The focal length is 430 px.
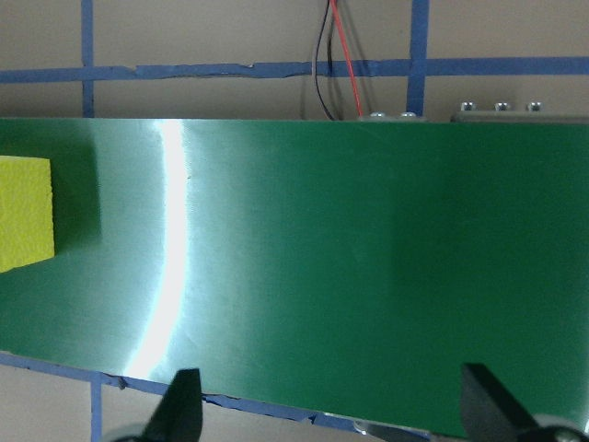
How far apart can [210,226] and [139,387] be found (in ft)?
0.607

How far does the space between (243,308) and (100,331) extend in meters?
0.093

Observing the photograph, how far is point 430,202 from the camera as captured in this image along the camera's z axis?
198 mm

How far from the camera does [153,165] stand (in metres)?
0.232

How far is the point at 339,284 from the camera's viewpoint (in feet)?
0.700

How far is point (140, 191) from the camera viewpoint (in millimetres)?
236

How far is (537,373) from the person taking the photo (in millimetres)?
194

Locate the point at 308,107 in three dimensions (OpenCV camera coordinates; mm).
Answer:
(7, -74, 278)

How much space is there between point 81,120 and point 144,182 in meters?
0.053

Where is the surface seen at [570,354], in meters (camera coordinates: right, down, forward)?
(0.122, 0.060, 0.190)

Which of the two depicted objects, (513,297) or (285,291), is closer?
(513,297)

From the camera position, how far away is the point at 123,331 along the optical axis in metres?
0.248

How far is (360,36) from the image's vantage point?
0.265m

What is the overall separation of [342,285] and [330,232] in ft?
0.090

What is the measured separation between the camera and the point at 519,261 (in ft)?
0.629

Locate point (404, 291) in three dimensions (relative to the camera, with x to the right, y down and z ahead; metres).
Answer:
(0.051, 0.034, 0.206)

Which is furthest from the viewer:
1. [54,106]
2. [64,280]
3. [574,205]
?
[54,106]

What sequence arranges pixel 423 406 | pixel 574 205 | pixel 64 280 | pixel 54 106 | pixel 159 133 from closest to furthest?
pixel 574 205 < pixel 423 406 < pixel 159 133 < pixel 64 280 < pixel 54 106

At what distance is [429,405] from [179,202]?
0.538 ft

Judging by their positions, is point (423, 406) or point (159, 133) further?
point (159, 133)

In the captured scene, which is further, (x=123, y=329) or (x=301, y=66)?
(x=301, y=66)

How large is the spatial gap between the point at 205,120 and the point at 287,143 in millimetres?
46

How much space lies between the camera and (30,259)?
238 millimetres
